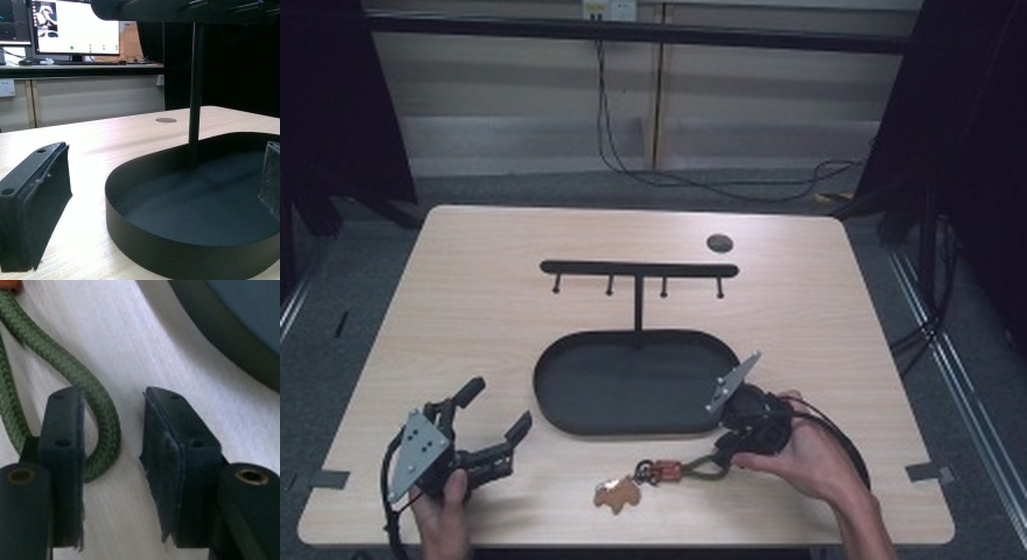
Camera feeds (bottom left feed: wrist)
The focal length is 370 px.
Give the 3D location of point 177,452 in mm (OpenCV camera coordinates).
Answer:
(7, 6, 76)

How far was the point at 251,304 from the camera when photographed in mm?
115

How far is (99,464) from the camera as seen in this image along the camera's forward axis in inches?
4.52

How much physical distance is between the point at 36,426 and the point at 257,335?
70 millimetres

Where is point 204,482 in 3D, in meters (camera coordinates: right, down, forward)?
(0.012, 0.012, 0.076)

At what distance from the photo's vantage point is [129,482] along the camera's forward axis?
0.389 feet

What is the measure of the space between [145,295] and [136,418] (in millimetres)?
39

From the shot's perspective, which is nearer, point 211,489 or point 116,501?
point 211,489

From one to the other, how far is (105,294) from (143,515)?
0.071m

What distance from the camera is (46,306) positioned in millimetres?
115

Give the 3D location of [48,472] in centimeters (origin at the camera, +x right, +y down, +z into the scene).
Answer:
(-1.7, 1.0, 6.9)

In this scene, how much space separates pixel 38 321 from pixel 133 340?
0.103ft

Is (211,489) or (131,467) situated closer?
(211,489)

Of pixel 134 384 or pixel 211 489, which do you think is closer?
pixel 211 489

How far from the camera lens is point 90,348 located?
11.6cm

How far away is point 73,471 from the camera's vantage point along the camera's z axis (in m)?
0.072

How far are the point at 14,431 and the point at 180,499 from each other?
0.187 feet

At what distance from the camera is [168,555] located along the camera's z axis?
4.72 inches

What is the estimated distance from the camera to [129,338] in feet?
0.382

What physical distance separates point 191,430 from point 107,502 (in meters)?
0.051

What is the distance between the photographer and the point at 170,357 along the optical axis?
11.7 cm
